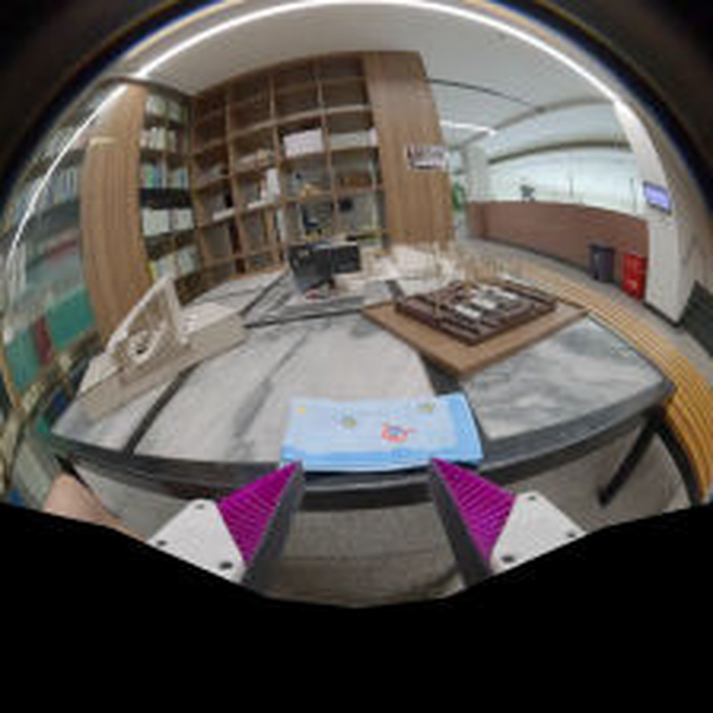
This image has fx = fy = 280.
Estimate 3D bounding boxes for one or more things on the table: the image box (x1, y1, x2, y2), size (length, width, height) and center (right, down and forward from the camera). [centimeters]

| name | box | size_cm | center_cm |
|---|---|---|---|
| light blue folded cloth | [280, 395, 484, 471] | [24.9, 11.3, 3.4] | [3.1, 9.9, 35.2] |

